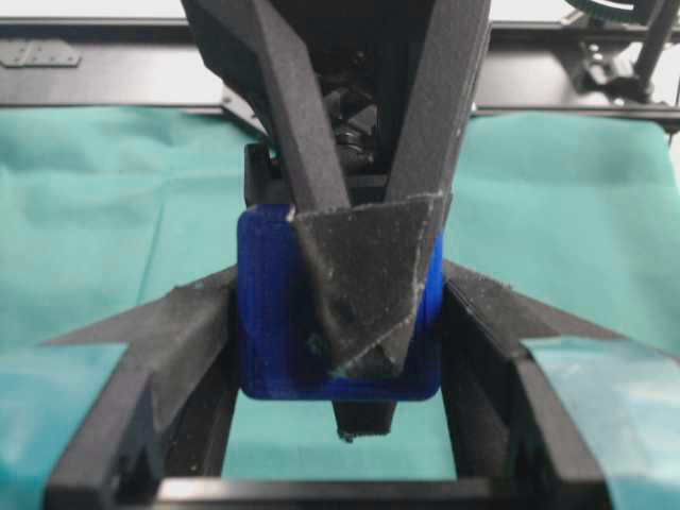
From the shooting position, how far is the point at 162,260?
21.51 inches

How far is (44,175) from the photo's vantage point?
0.613 metres

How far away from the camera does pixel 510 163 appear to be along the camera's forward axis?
625 millimetres

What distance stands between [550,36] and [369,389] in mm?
749

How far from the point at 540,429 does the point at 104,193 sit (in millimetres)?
562

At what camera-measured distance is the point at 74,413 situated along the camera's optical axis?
0.289 feet

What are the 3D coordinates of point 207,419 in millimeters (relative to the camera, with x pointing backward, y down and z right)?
(-133, 33, -24)

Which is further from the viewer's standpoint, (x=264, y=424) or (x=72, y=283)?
(x=72, y=283)

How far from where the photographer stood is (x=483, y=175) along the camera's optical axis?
617 mm

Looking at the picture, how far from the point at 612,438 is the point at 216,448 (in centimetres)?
7.9

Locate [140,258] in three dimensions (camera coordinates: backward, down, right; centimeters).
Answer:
(-54.8, 0.6, -15.2)

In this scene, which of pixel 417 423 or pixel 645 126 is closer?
pixel 417 423

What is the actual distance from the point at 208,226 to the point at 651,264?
0.367 m

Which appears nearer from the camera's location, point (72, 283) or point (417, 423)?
point (417, 423)

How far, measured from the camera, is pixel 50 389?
0.295 ft

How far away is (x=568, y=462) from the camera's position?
0.080 m

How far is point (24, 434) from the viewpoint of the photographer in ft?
0.288

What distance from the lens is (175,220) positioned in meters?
0.577

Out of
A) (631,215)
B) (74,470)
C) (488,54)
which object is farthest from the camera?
(488,54)

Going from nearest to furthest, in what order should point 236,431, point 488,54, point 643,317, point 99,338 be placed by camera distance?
point 99,338
point 236,431
point 643,317
point 488,54

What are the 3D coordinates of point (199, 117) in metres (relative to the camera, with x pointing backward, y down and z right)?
(-0.660, -0.131, -0.127)

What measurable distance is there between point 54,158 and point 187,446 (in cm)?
56.2

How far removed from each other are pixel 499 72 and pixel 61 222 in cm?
47.6
